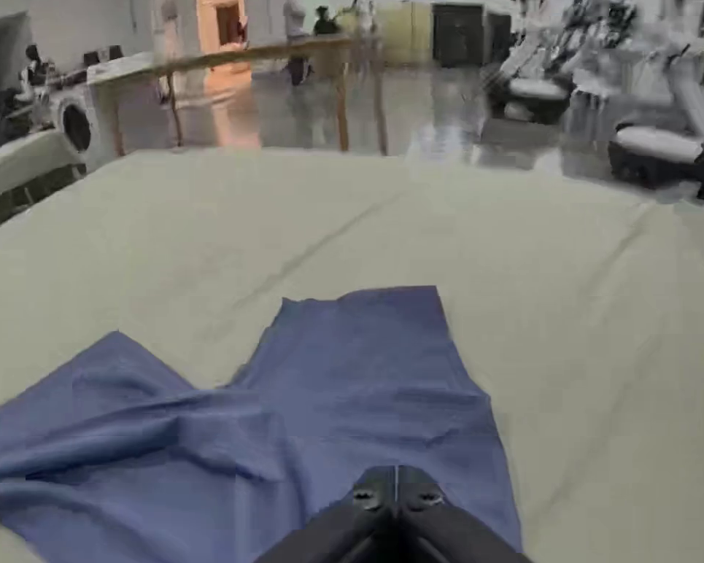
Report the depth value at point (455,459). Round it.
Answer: 27 centimeters.
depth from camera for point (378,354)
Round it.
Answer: 37 centimeters.
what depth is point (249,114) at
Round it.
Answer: 459 centimeters.
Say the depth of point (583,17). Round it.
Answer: 261 centimeters.
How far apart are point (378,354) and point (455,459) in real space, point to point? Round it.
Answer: 13 centimeters.
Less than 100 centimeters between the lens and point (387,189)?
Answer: Yes.
